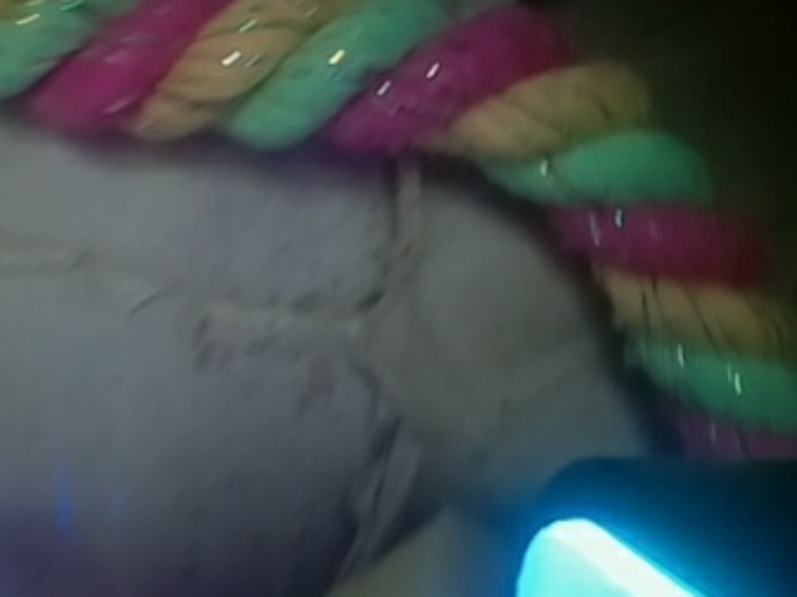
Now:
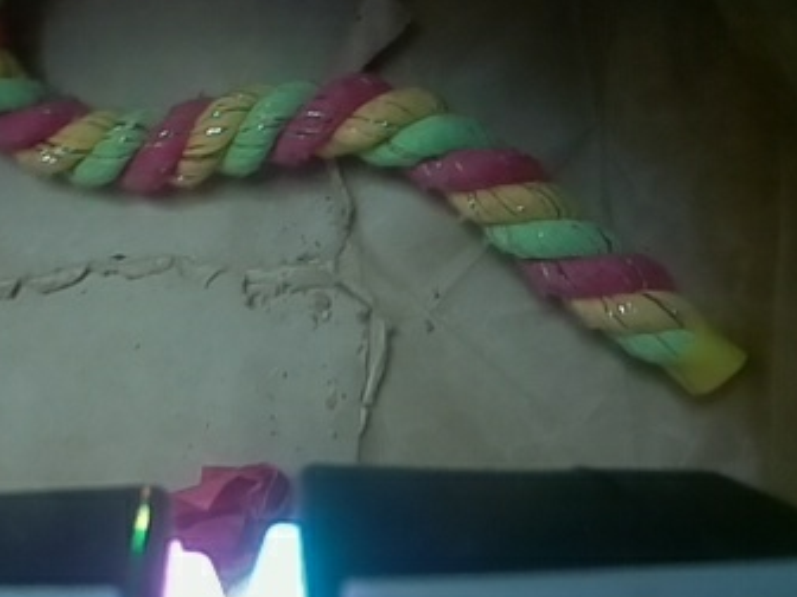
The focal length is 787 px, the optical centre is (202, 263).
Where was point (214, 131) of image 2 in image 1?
[236, 60]
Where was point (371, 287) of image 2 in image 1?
[412, 380]
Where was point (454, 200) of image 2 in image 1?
[609, 281]
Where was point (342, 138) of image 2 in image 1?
[471, 132]
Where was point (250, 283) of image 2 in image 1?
[210, 326]
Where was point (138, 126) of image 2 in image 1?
[84, 8]
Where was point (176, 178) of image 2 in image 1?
[135, 124]
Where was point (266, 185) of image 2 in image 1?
[279, 166]
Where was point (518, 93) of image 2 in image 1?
[729, 117]
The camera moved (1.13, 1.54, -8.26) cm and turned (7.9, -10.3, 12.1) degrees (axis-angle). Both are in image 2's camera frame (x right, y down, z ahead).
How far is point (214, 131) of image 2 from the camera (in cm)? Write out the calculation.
Match in image 1: (236, 60)
Lens distortion: small
With the camera's turn undone = (236, 60) rotated by (-7.9, 10.3, -12.1) degrees = (345, 152)
Parallax in x = 345 - 214 = 131 px
Pixels from centre = 345 - 202 = 143 px
Depth = (focal length * move right - pixels from centre * move ahead) / parallax = (787 * 1.13 - 143 * (-8.26)) / 131 = (889.31 - (-1181.18)) / 131 = 2070.49 / 131 = 15.8 cm
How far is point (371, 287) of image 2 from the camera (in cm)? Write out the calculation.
Match in image 1: (412, 380)
Lens distortion: small
With the camera's turn undone = (412, 380) rotated by (-7.9, 10.3, -12.1) degrees = (615, 438)
Parallax in x = 615 - 371 = 244 px
Pixels from centre = 615 - 202 = 413 px
Depth = (focal length * move right - pixels from centre * move ahead) / parallax = (787 * 1.13 - 413 * (-8.26)) / 244 = (889.31 - (-3411.38)) / 244 = 4300.69 / 244 = 17.6 cm
